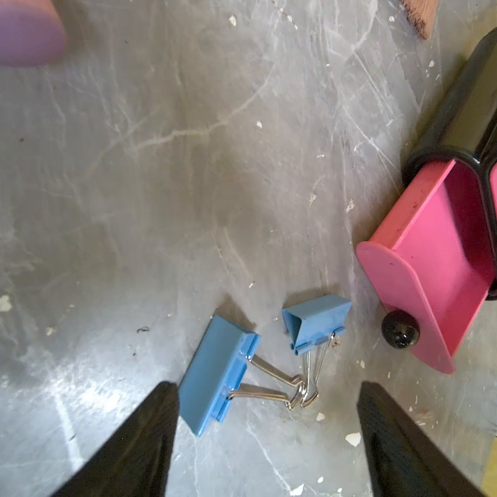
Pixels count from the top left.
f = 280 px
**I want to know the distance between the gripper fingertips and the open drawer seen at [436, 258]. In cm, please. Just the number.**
27.6

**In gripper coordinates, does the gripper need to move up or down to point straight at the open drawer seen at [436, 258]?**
down

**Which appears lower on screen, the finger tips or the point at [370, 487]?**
the point at [370, 487]

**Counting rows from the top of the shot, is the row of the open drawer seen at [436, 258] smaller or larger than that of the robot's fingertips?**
smaller

